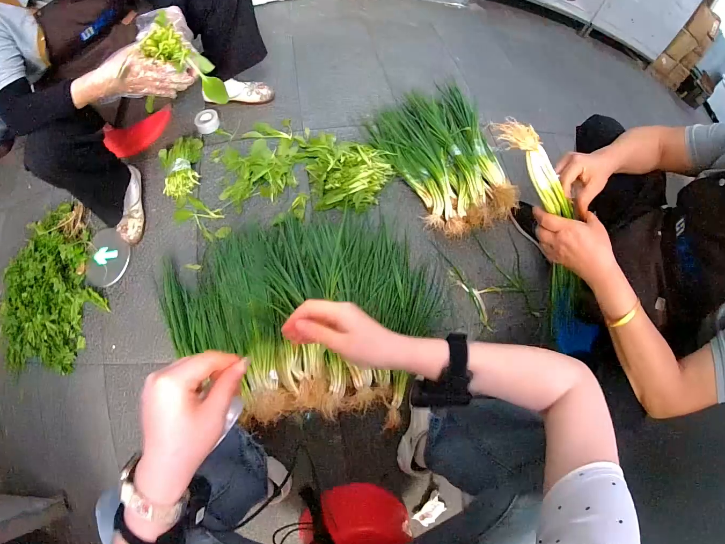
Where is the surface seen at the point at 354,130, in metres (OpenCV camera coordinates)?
(-0.018, -0.417, 0.909)

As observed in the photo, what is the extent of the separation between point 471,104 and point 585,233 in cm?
76.1

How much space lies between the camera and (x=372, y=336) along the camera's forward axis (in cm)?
32.3

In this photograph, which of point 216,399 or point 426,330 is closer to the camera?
point 216,399

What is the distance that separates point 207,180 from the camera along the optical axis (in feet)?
2.685

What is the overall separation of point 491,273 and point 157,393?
0.832 meters

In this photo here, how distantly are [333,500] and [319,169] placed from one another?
771 millimetres

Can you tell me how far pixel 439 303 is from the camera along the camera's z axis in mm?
803

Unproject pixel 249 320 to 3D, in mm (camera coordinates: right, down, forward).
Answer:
(-230, 101, 644)

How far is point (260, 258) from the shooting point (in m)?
0.681

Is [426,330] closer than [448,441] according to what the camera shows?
No

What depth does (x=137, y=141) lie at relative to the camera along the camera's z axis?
0.790 m

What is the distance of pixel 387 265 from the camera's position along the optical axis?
78.8 centimetres

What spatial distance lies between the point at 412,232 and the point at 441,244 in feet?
0.272

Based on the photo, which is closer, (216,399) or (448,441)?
(216,399)

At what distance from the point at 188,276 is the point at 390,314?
1.627 ft

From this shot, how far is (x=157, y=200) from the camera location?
78.5cm

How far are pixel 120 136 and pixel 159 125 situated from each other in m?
0.145

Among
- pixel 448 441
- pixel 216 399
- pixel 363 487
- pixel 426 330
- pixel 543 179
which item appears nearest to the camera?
pixel 216 399

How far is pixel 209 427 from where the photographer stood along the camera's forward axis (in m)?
0.198

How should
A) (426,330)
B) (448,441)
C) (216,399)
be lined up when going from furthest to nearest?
1. (426,330)
2. (448,441)
3. (216,399)

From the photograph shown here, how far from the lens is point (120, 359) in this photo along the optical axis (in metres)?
0.670

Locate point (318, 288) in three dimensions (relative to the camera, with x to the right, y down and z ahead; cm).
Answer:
(-8.9, 3.4, 65.8)
